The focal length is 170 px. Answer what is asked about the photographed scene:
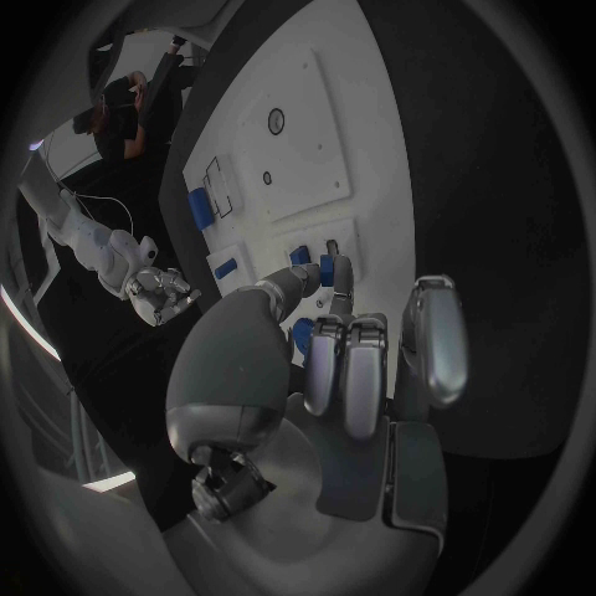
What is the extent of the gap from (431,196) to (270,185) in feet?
0.521

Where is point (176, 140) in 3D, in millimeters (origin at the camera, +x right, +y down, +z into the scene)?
(-284, -294, 258)

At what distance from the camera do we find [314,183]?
139mm

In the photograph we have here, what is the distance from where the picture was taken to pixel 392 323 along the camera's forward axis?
0.162m

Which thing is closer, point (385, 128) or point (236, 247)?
point (385, 128)

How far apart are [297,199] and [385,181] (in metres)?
0.085

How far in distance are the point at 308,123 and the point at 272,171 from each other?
2.30 inches

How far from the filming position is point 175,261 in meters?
0.570

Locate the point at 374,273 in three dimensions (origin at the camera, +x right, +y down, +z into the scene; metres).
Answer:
(0.074, -0.020, 0.153)

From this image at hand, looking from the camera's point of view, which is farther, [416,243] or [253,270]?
[253,270]

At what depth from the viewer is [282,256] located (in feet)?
0.676

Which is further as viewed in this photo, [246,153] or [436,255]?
[246,153]

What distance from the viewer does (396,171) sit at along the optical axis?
0.333 ft

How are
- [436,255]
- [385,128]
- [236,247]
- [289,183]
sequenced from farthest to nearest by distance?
[236,247], [289,183], [436,255], [385,128]

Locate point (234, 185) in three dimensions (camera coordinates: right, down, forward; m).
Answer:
(-0.091, -0.126, 0.202)

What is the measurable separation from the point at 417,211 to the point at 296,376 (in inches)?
13.63

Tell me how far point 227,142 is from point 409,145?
219mm

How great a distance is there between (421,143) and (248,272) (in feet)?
0.846

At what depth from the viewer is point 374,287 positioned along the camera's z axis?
0.522 ft

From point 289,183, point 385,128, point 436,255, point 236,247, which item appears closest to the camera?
point 385,128

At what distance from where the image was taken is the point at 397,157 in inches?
3.77

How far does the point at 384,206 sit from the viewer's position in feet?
0.395

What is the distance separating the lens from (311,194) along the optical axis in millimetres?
147
